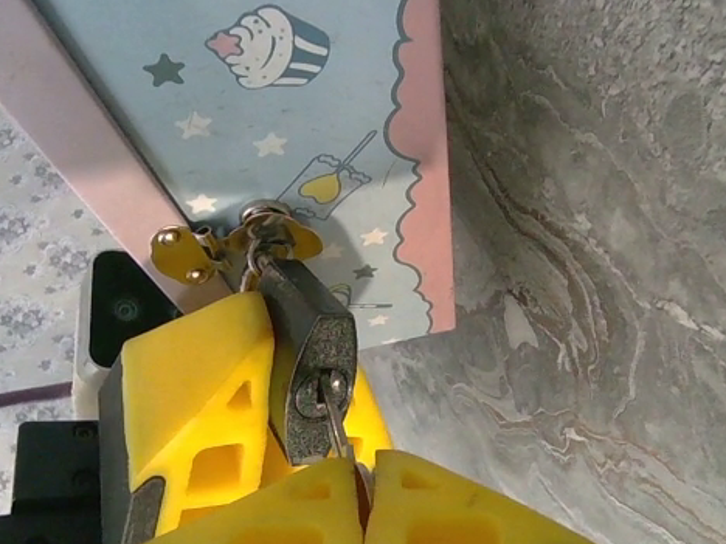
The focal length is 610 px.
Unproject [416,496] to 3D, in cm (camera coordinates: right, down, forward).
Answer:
(0.7, 2.8, 7.7)

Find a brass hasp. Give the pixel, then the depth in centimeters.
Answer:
(217, 247), 13.5 centimeters

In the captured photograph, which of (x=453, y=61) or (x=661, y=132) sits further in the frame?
(x=453, y=61)

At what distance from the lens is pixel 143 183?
0.394 ft

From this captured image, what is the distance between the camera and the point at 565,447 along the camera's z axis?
0.18 metres

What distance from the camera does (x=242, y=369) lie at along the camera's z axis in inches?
4.59

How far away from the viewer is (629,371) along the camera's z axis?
0.14 meters

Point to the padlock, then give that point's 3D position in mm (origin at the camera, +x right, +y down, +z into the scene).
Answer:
[318,352], at (-8, 15, 113)

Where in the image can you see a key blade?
(342, 434)

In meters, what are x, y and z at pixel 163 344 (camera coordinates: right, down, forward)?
(-0.040, 0.015, 0.122)

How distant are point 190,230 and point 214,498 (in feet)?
0.18

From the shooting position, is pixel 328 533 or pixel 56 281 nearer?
pixel 328 533

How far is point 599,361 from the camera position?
0.15 meters

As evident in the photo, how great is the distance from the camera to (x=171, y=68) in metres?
0.11

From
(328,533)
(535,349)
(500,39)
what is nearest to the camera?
(328,533)

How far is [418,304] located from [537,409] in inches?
2.17

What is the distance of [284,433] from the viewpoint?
0.392ft

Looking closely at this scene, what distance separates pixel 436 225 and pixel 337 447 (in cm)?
6.0

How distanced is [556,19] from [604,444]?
104 mm

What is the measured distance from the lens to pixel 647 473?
5.46 inches
